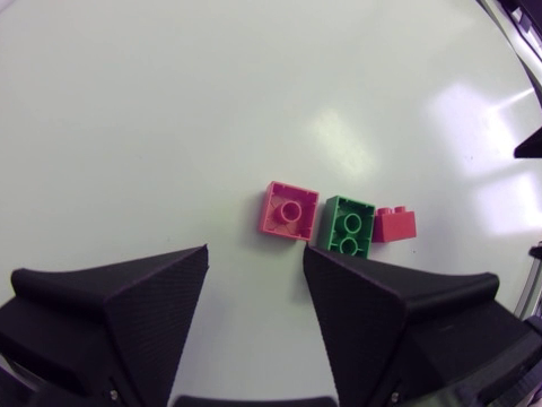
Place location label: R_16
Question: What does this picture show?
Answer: Two black gripper fingers point towards a few toy building bricks, in pinkish-red, green and red, on a shiny white surface.

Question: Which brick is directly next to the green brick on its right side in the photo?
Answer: A red brick

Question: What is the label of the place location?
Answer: The place location label is R_16.

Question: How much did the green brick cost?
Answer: The photo can't show what the green brick cost.

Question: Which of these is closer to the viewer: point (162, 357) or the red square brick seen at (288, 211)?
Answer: point (162, 357)

